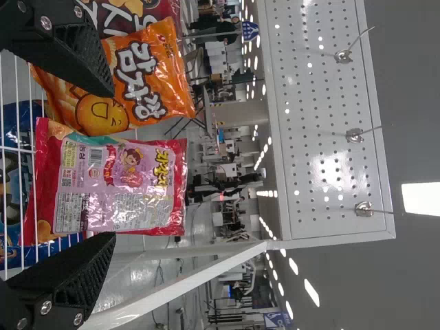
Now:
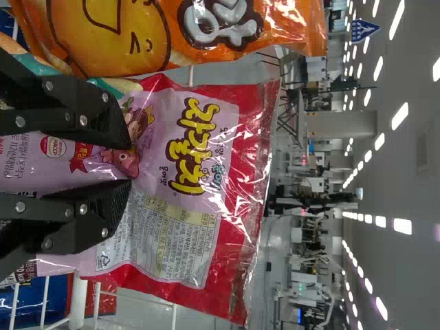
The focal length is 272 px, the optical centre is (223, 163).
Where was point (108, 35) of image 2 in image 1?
[102, 119]
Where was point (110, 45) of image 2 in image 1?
[102, 123]
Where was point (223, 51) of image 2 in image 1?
[152, 120]
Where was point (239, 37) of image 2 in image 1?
[158, 115]
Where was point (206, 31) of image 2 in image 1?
[144, 114]
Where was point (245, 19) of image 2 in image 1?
[160, 108]
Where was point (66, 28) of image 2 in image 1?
[82, 118]
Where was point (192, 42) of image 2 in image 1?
[138, 119]
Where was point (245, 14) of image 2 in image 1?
[160, 106]
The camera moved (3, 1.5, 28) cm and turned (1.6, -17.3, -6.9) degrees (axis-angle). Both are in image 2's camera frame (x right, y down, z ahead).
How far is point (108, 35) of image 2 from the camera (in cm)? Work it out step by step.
In image 1: (102, 119)
Lens distortion: small
Without the rotation = (102, 119) rotated by (-1.6, 17.3, 6.9) degrees = (196, 122)
Parallax in x = 196 - 108 = 88 px
Pixels from centre = 196 - 223 = -27 px
Depth = (focal length * move right - pixels from centre * move ahead) / parallax = (272 * 3 - (-27) * 28) / 88 = (816 - (-756)) / 88 = 1572 / 88 = 17.9 cm
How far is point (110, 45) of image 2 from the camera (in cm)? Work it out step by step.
In image 1: (102, 123)
Lens distortion: small
Without the rotation = (102, 123) rotated by (-1.6, 17.3, 6.9) degrees = (196, 125)
Parallax in x = 196 - 110 = 86 px
Pixels from centre = 196 - 223 = -27 px
Depth = (focal length * move right - pixels from centre * move ahead) / parallax = (272 * 3 - (-27) * 28) / 86 = (816 - (-756)) / 86 = 1572 / 86 = 18.3 cm
